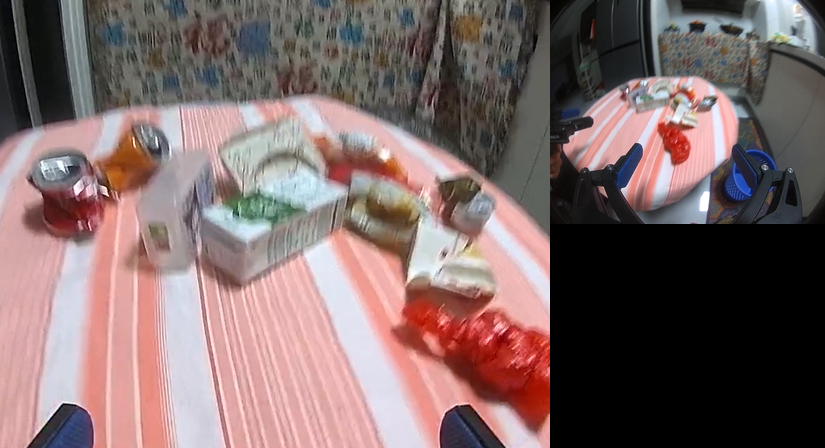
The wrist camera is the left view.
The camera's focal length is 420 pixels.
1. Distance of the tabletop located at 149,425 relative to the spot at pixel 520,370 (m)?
The real-world distance between the spot at pixel 520,370 and the tabletop located at 149,425 is approximately 0.217 m.
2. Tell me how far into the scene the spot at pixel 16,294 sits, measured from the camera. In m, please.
From the viewpoint of this photo, the spot at pixel 16,294 is 0.267 m away.
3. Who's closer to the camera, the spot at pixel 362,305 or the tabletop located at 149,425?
Of the spot at pixel 362,305 and the tabletop located at 149,425, the camera is closer to the tabletop located at 149,425.
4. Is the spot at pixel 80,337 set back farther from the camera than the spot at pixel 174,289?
no
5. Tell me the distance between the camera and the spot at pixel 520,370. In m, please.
The depth of the spot at pixel 520,370 is 0.210 m.
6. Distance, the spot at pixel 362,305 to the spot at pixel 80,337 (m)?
The actual distance between the spot at pixel 362,305 and the spot at pixel 80,337 is close to 0.206 m.
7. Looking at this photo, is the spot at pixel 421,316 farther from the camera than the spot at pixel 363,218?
no
